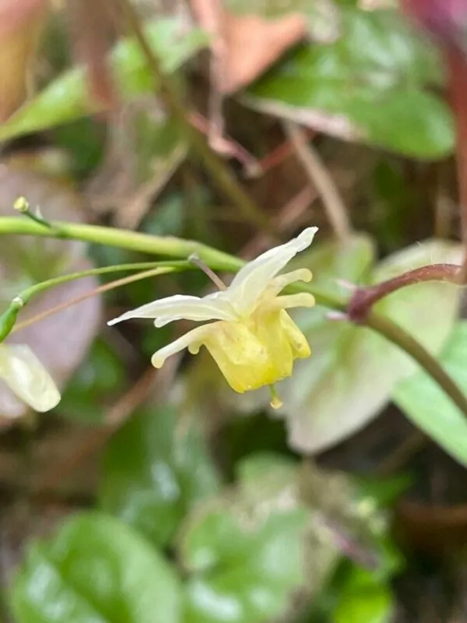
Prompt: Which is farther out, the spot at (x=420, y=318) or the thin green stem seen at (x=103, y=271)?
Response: the spot at (x=420, y=318)

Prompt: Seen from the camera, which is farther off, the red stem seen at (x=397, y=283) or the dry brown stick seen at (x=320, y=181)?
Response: the dry brown stick

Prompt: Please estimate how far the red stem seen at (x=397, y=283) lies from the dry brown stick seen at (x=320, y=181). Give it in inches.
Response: 3.6 inches

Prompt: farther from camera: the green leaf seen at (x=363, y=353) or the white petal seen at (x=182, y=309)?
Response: the green leaf

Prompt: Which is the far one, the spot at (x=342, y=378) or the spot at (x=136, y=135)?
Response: the spot at (x=136, y=135)

